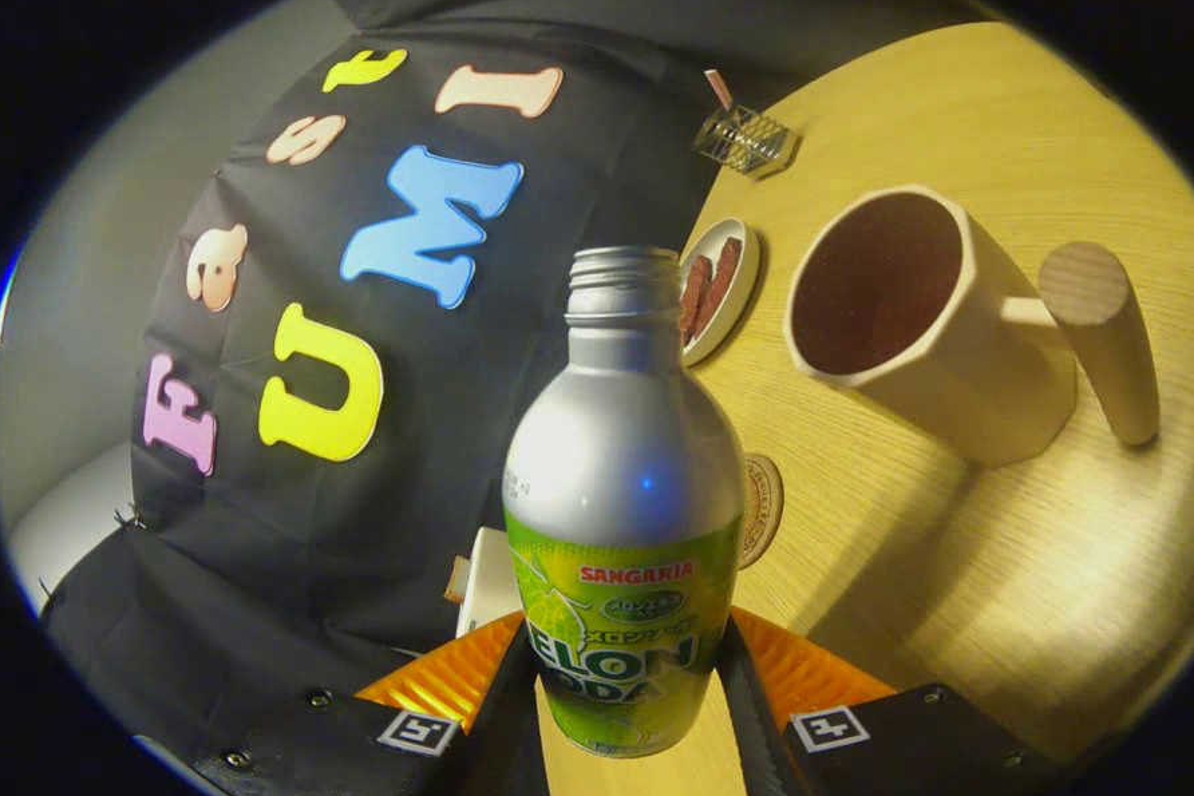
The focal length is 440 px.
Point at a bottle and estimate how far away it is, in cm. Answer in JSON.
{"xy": [623, 479], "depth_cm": 8.5}
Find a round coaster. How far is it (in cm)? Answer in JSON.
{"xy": [763, 506], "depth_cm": 30.4}
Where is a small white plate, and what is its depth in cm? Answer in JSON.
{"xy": [734, 309], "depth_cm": 42.1}
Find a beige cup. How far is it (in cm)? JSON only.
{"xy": [937, 332], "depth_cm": 8.6}
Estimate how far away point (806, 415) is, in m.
0.30
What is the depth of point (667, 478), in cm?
8.7
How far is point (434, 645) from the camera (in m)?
0.82
